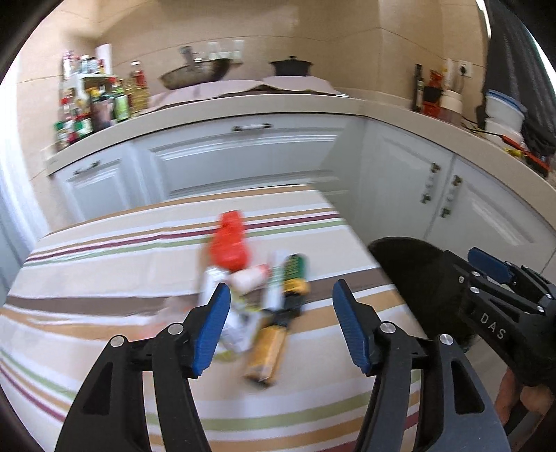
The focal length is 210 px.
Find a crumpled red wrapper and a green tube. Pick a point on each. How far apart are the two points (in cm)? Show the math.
Crumpled red wrapper: at (229, 243), depth ≈ 23.4 cm
Green tube: at (295, 274), depth ≈ 21.8 cm
Gap in the image plane ≈ 8.0 cm
Depth gap = 23.4 - 21.8 = 1.6 cm
Distance = √(gap in the image plane² + depth gap²) = √(8.0² + 1.6²) = 8.2 cm
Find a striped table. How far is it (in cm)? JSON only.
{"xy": [104, 271], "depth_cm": 23.6}
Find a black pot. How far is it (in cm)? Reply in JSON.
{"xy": [290, 66], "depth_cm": 69.3}
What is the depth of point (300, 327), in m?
0.192
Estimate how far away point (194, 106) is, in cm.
49.6
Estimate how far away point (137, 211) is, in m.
0.365
